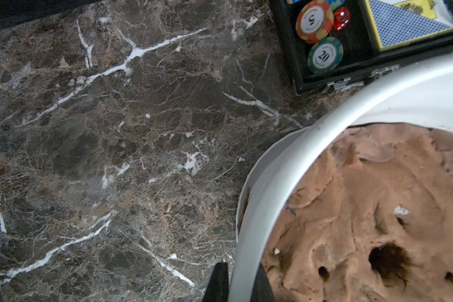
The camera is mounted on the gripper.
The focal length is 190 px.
claw tip to the lumpy brown mound distance ... 110 mm
